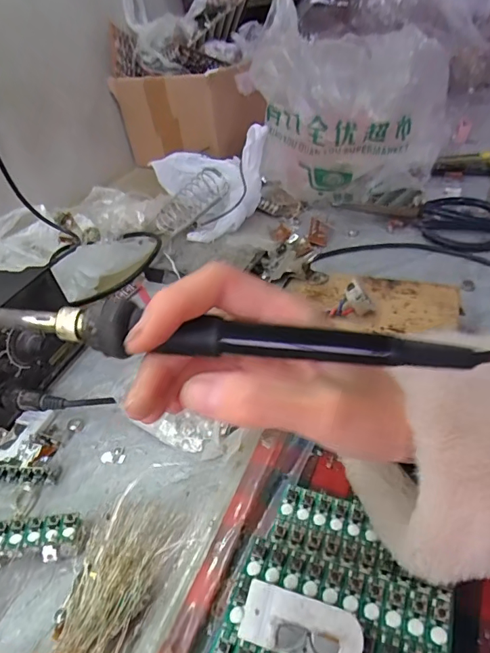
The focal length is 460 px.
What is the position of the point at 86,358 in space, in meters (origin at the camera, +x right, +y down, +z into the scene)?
(-0.143, 0.029, 0.416)

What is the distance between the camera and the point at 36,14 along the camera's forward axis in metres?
0.608

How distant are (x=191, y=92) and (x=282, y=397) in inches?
24.89

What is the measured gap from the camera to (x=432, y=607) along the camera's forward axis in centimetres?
19.9

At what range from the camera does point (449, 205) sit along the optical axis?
0.553m

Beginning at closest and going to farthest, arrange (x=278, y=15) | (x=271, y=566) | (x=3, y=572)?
(x=271, y=566), (x=3, y=572), (x=278, y=15)

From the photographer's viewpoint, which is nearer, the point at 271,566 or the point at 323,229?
the point at 271,566

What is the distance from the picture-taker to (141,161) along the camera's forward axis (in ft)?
2.692

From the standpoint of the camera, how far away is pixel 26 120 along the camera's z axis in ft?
2.035

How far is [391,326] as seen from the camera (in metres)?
0.346

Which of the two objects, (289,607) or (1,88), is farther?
(1,88)

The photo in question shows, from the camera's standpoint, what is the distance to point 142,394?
175 millimetres

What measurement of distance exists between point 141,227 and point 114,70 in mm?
310

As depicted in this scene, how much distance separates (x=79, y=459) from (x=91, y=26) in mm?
646

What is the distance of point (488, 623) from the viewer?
21.3 centimetres

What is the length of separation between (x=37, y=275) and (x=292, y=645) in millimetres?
313

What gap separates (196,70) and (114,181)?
216 millimetres

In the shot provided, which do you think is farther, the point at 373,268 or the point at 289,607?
the point at 373,268

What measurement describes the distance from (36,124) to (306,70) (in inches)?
14.96

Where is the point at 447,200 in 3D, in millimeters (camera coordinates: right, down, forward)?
(251, -155, 564)

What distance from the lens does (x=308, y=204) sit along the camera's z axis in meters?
0.589

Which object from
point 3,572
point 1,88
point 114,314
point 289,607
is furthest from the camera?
point 1,88

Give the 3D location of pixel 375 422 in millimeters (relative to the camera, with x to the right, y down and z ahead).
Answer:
(50, 37, 174)
